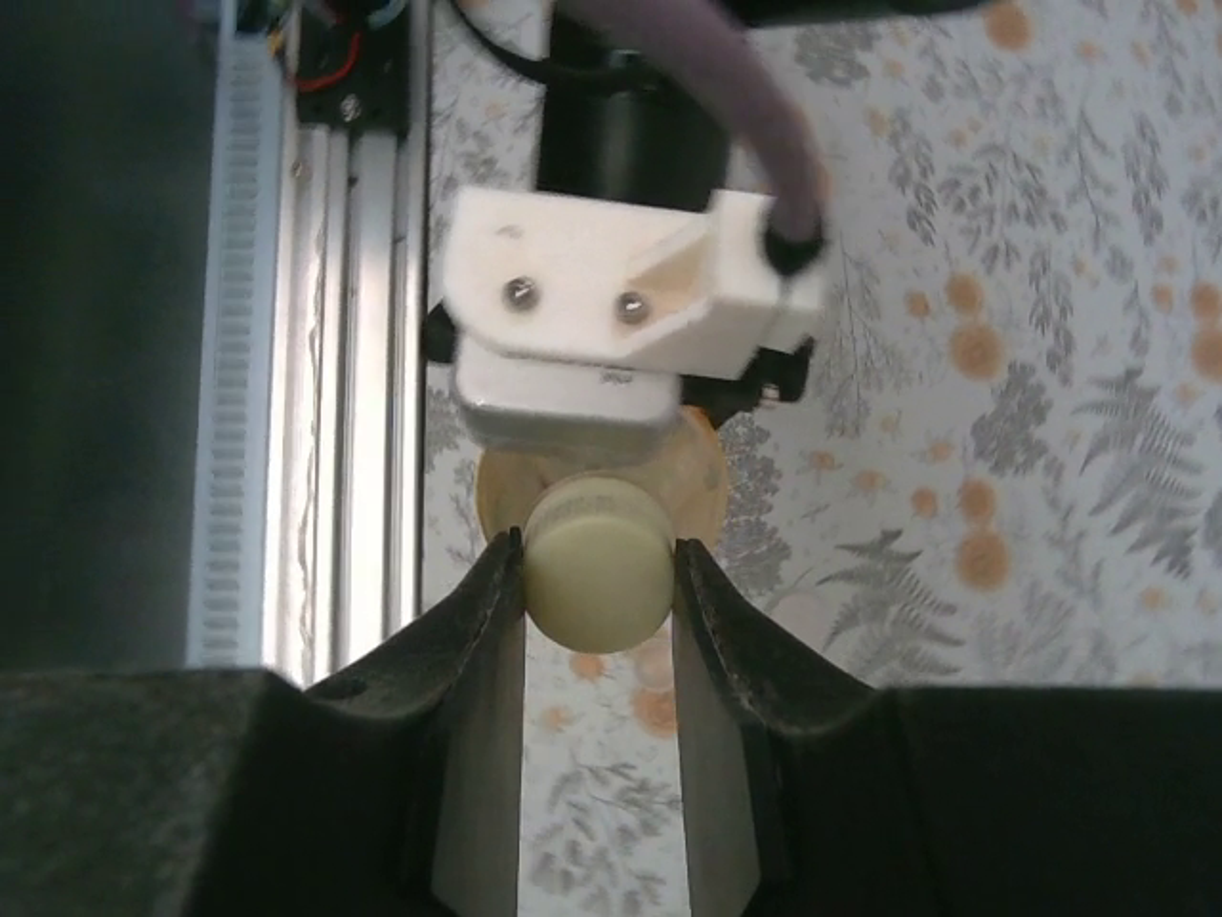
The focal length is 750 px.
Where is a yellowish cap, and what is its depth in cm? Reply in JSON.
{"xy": [596, 545], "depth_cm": 13.1}
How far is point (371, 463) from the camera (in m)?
0.46
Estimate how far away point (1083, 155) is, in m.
0.57
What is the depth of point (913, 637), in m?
0.50
